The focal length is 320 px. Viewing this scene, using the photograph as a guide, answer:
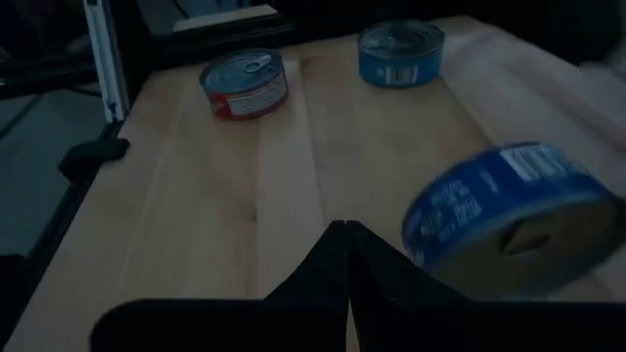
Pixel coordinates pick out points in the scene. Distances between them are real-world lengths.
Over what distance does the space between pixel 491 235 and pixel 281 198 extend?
0.151 meters

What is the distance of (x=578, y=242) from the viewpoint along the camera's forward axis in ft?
0.403

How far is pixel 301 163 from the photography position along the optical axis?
255 millimetres

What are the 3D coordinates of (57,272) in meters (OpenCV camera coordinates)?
(-0.175, 0.064, 0.212)

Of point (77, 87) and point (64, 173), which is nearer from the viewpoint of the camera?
point (64, 173)

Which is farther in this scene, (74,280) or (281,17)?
(281,17)

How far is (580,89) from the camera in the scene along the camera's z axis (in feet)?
0.894

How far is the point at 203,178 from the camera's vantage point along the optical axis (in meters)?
0.258

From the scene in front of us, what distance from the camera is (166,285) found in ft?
0.639

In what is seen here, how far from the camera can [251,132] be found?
29.4 centimetres

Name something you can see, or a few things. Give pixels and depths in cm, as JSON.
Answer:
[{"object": "blue tin", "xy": [399, 51], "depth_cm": 29.5}, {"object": "red tin", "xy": [245, 84], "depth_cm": 29.1}, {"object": "tipped tin", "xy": [509, 217], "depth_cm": 10.4}]

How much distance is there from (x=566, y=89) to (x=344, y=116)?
7.70 inches

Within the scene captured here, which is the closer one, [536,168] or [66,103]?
[536,168]

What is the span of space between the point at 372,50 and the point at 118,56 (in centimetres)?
27.4

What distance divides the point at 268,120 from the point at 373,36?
13.6 centimetres

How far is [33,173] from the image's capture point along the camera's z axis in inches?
11.45

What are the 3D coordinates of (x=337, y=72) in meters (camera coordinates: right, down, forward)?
(0.025, -0.116, 0.349)

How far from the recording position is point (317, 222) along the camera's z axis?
21.2 centimetres
